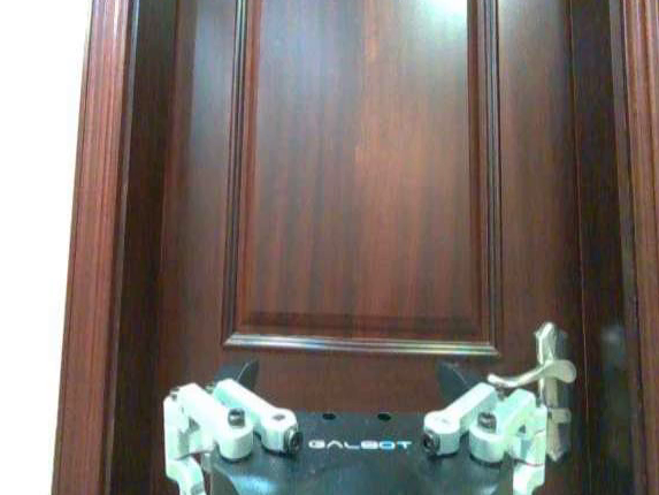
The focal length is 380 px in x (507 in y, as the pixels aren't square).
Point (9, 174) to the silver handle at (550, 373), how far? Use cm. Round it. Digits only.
86
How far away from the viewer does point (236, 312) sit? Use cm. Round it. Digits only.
63
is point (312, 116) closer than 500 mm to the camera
no
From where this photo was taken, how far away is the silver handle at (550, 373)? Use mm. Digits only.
515
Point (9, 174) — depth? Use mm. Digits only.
601
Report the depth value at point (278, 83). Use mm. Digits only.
660
